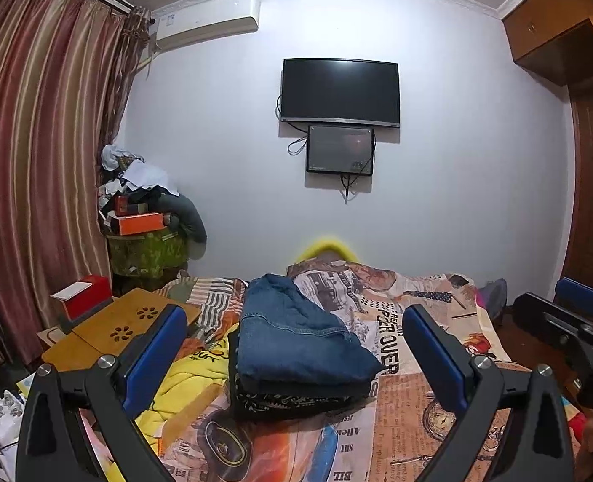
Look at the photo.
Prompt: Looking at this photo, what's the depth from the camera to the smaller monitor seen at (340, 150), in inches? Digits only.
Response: 56.3

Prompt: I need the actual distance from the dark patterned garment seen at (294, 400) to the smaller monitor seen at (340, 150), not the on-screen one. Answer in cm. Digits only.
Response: 134.2

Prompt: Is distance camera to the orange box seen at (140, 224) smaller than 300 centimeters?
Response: yes

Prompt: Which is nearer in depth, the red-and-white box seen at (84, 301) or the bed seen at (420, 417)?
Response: bed

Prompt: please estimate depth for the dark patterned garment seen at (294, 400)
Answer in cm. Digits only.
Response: 38.0

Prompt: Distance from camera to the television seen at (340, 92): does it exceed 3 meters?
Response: no

